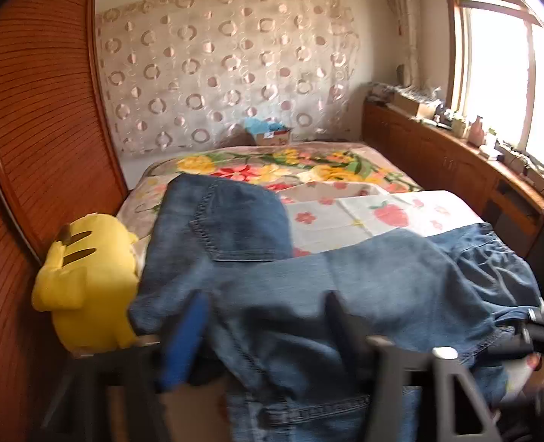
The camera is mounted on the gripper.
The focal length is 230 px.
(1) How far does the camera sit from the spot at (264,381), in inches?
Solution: approx. 5.6in
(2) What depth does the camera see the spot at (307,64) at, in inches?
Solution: approx. 66.4in
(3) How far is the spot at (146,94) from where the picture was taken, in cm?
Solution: approx. 151.3cm
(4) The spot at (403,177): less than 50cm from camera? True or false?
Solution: false
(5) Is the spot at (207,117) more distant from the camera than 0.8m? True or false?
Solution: true
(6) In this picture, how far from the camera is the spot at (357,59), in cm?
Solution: approx. 170.2cm
